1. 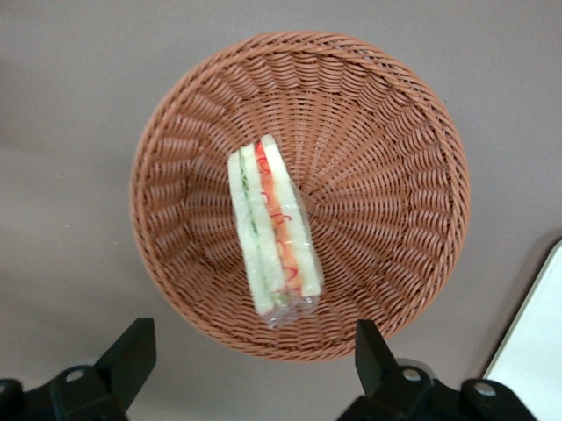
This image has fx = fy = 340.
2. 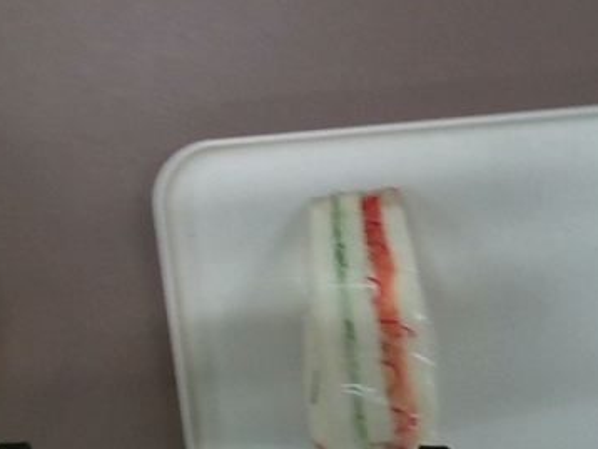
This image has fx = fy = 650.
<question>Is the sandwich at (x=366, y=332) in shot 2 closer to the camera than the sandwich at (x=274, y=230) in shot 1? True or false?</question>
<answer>false</answer>
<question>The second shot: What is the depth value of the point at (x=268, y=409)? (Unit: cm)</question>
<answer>38.1</answer>
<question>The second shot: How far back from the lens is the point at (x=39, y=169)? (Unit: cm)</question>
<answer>35.1</answer>
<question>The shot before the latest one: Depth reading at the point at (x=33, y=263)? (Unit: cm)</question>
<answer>37.5</answer>
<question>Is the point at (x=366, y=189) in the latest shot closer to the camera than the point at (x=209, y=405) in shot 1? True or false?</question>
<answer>true</answer>
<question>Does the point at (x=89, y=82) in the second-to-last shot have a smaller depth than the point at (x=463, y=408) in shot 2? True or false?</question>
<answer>true</answer>
